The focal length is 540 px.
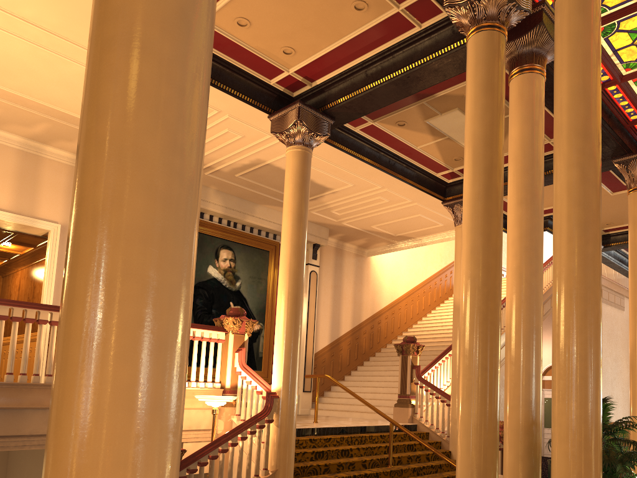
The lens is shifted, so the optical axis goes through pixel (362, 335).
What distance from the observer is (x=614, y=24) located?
233 inches

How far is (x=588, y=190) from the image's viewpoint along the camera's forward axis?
4055 millimetres

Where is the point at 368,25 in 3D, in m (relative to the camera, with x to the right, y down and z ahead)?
(0.04, -3.46, 6.06)

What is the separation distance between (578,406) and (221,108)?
6933mm

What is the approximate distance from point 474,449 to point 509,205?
2.49m

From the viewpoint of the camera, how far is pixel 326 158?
9.82 m

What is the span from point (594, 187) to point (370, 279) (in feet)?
39.8

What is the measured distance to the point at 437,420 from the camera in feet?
34.5

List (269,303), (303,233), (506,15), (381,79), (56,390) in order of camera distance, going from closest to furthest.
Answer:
1. (56,390)
2. (506,15)
3. (381,79)
4. (303,233)
5. (269,303)

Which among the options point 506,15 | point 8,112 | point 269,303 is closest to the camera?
point 506,15

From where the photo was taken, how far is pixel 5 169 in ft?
30.3

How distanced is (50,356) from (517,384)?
5133 mm

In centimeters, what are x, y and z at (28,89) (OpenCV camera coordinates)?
(-488, -356, 784)

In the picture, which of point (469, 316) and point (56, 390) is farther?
point (469, 316)

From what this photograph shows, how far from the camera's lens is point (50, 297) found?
31.5 feet

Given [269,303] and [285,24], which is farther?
[269,303]

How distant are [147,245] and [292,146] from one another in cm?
632

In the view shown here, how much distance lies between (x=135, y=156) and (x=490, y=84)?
4078 mm

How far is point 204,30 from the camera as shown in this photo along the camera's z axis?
1631 millimetres

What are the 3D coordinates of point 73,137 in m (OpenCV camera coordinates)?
(-5.00, -3.40, 9.33)

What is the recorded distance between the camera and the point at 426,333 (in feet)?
54.1

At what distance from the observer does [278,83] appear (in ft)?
23.9

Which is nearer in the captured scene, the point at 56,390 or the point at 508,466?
the point at 56,390
